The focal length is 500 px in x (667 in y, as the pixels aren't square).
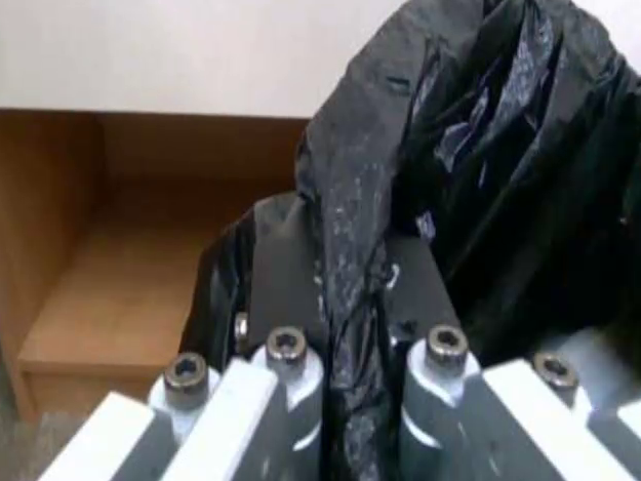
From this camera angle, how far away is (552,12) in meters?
0.168

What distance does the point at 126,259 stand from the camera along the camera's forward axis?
1.964ft

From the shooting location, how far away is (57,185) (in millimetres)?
552

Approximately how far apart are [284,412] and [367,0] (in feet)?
0.994

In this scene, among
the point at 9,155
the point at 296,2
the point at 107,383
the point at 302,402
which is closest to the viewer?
the point at 302,402

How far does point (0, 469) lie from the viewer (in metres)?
0.482

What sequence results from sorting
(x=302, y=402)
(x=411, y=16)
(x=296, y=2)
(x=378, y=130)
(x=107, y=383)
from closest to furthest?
(x=302, y=402) → (x=378, y=130) → (x=411, y=16) → (x=296, y=2) → (x=107, y=383)

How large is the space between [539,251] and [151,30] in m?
0.286

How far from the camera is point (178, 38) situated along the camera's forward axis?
356 millimetres

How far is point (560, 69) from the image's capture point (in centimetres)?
16.9

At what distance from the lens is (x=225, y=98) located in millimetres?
378

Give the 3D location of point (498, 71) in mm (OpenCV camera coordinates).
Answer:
(56, -40, 161)

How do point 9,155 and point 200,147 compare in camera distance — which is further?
point 200,147

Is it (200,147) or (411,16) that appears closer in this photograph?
(411,16)

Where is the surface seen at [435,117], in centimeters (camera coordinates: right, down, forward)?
(3.3, -2.7, 14.6)

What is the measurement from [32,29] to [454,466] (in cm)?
37.6

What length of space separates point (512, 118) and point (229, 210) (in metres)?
0.556

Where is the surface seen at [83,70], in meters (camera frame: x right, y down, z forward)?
(-0.179, -0.096, 0.363)

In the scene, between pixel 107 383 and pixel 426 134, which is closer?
pixel 426 134

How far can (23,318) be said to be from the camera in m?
0.491

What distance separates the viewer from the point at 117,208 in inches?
26.32

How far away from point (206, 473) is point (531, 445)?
0.047 metres

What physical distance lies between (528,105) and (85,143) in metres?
0.600
